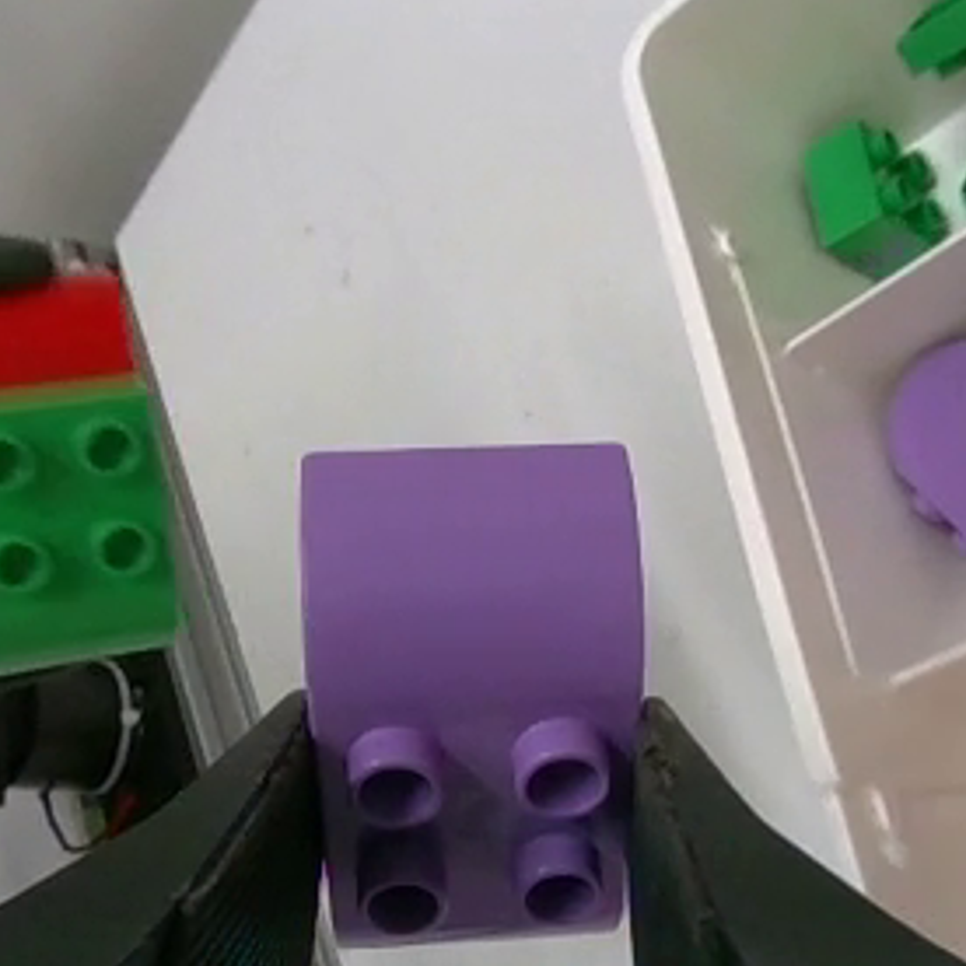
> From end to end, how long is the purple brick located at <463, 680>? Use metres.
I'd guess 0.051 metres.
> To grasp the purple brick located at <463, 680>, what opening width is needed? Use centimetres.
3.1 centimetres, roughly.
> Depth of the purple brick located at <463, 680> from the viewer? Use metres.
About 0.129 metres from the camera.
